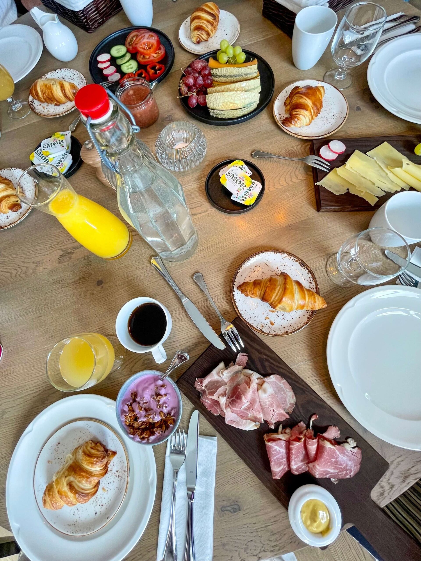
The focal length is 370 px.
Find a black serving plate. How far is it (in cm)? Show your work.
Location: (260, 106)
Endpoints: (195, 118), (273, 72)
Size in pixels = √((273 − 195)² + (118 − 72)²) = 91 px
Actual size ≈ 17.9 cm
Distance from the camera = focal length × actual size / size in pixels = 370 × 17.9 / 91 = 72.8 cm
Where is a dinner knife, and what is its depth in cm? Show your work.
Location: (188, 306)
Endpoints: (152, 257), (222, 349)
Size in pixels = √((222 − 152)² + (349 − 257)²) = 116 px
Actual size ≈ 18.6 cm
Distance from the camera = focal length × actual size / size in pixels = 370 × 18.6 / 116 = 59.3 cm
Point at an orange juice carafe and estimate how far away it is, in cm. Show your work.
Location: (75, 212)
Endpoints: (25, 171), (126, 251)
Size in pixels = √((126 − 25)² + (251 − 171)²) = 129 px
Actual size ≈ 19.2 cm
Distance from the camera = focal length × actual size / size in pixels = 370 × 19.2 / 129 = 55.1 cm
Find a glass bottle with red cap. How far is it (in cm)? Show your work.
Location: (138, 176)
Endpoints: (84, 86), (186, 257)
Size in pixels = √((186 − 84)² + (257 − 86)²) = 199 px
Actual size ≈ 27.9 cm
Distance from the camera = focal length × actual size / size in pixels = 370 × 27.9 / 199 = 51.9 cm
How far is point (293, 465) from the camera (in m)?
0.516
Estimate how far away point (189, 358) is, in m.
0.591
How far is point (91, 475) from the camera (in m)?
0.517
